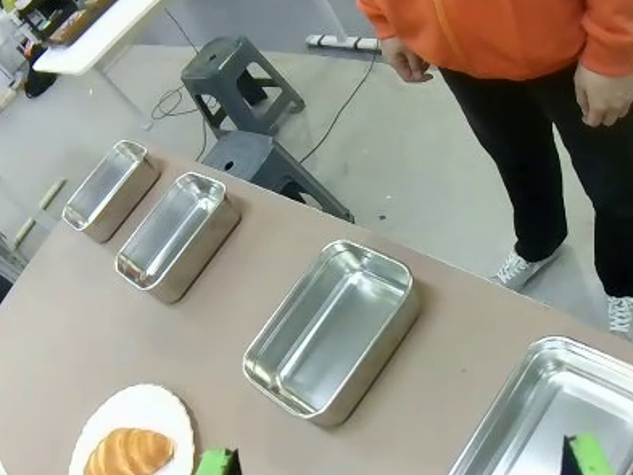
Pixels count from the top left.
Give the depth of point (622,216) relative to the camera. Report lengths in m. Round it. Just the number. 1.07
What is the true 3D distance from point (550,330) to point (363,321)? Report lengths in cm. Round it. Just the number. 20
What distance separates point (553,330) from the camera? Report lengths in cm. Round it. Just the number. 51
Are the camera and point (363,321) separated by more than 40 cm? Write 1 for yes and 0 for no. 1
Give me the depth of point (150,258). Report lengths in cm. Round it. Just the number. 86
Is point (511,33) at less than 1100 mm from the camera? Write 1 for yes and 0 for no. 1
